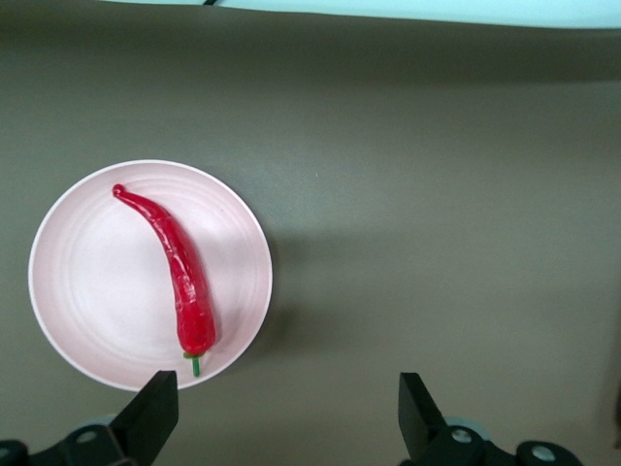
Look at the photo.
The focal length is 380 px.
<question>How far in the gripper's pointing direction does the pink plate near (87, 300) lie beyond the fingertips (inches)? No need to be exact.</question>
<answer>6</answer>
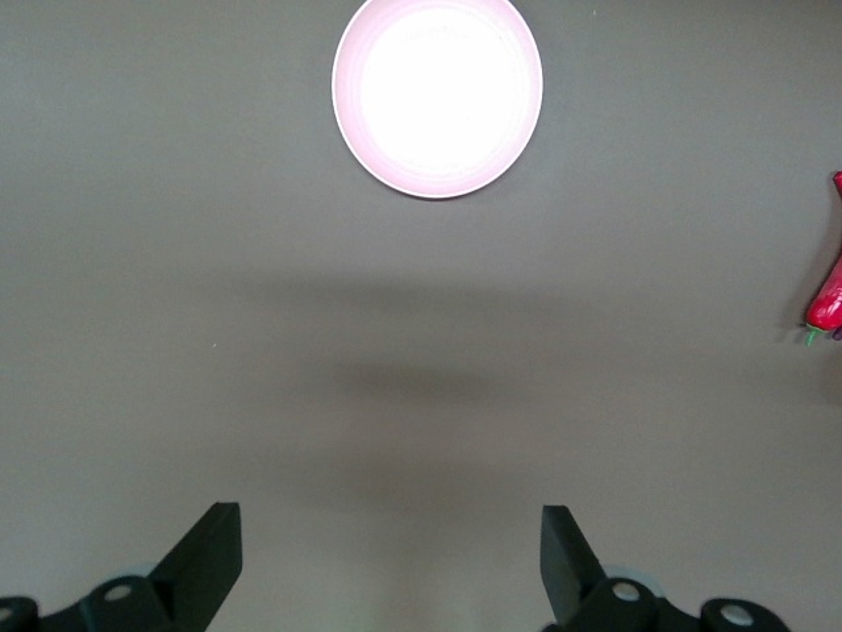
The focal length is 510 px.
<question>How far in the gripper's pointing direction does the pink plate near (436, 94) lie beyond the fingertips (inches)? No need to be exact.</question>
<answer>14</answer>
